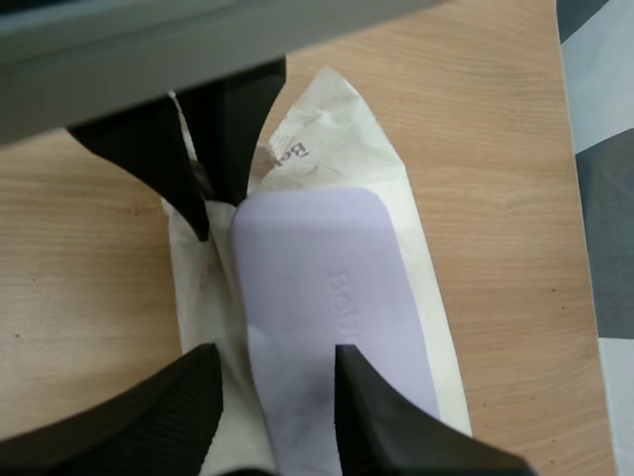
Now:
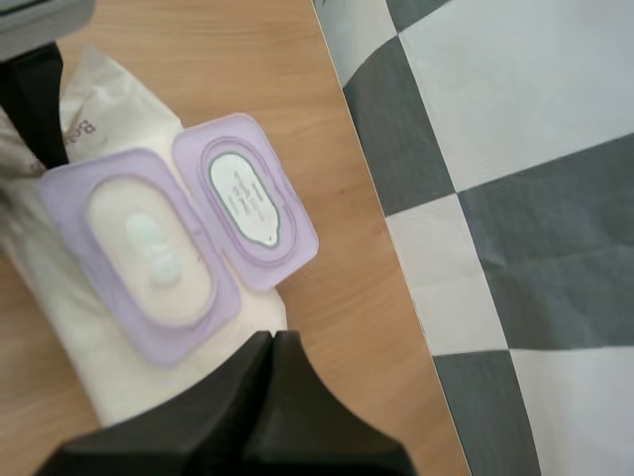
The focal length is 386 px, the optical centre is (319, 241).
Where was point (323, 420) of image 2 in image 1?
on the gripper
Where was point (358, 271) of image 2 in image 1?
[552, 403]
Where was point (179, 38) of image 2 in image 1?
[411, 68]
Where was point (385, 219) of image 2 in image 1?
[599, 342]
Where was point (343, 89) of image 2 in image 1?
[576, 160]
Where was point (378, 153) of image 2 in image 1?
[612, 252]
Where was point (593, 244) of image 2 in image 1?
out of view
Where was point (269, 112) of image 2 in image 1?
[488, 172]
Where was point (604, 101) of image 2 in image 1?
out of view
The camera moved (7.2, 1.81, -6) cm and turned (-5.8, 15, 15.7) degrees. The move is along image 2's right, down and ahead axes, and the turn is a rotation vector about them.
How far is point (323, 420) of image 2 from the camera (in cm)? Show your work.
Same point in image 1: it moves with the camera, so can't triangulate
Depth by eye ~ 6.2 cm
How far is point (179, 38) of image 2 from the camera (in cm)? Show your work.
Same point in image 1: (411, 68)
Lens distortion: small
Corrected for the turn = (411, 68) rotated by (5.8, -15, -15.7) degrees = (254, 16)
Parallax in x = 254 - 179 = 75 px
Pixels from centre = 254 - 319 = -65 px
Depth = (focal length * move right - pixels from centre * move ahead) / parallax = (386 * 7.2 - (-65) * (-6)) / 75 = (2779.2 - 390) / 75 = 2389.2 / 75 = 31.9 cm
